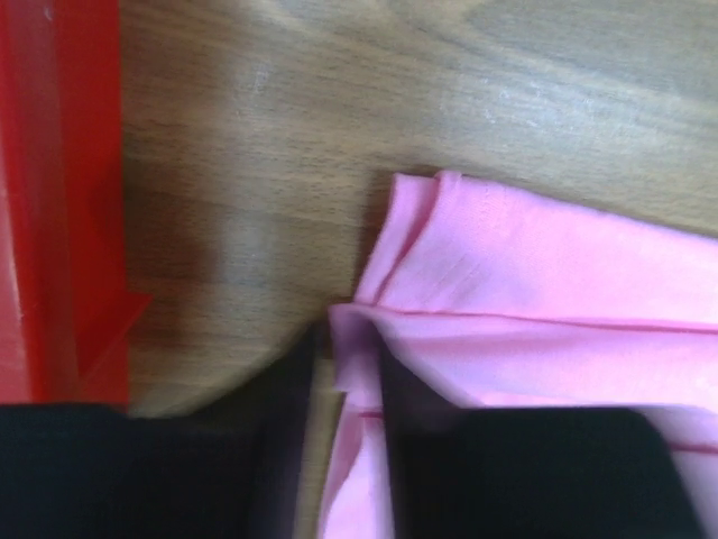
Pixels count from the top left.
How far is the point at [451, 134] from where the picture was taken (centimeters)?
13.5 centimeters.
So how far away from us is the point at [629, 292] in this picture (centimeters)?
15.3 centimeters.
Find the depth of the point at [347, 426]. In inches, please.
6.6 inches.
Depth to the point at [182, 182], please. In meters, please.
0.134 meters.
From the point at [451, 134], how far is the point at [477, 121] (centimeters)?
0.9 centimeters.
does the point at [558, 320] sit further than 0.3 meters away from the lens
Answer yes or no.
No.
